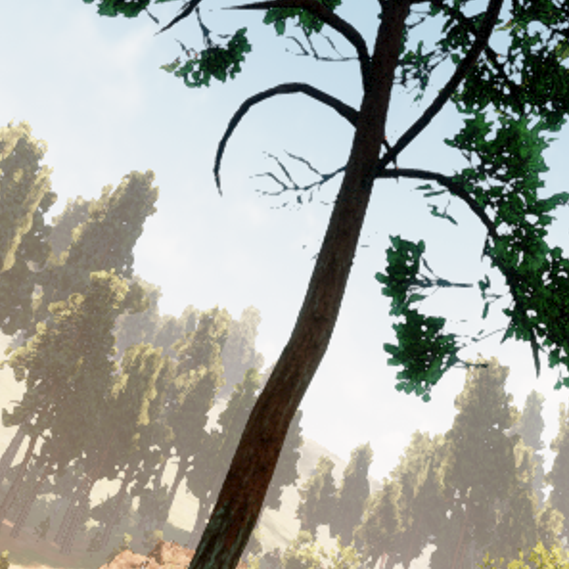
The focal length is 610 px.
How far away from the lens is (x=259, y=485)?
25.6ft

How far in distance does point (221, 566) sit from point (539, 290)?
17.6 feet

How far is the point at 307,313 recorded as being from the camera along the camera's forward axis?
863 centimetres

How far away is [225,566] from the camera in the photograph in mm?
7474

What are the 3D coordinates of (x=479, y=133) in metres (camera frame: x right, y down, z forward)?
(2.82, -2.17, 8.58)

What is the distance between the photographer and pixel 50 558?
8207cm

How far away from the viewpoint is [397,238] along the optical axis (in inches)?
413

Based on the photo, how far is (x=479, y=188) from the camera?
861 cm

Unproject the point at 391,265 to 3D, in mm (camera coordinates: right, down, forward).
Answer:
(1911, -346, 10621)

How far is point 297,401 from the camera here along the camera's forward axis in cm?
830

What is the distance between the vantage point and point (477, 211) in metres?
9.94

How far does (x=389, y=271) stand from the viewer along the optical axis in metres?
10.2

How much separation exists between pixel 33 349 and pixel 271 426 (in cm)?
7759

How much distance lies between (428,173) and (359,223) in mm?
1660

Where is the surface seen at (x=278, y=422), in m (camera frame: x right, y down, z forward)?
(-0.04, 1.80, 8.10)
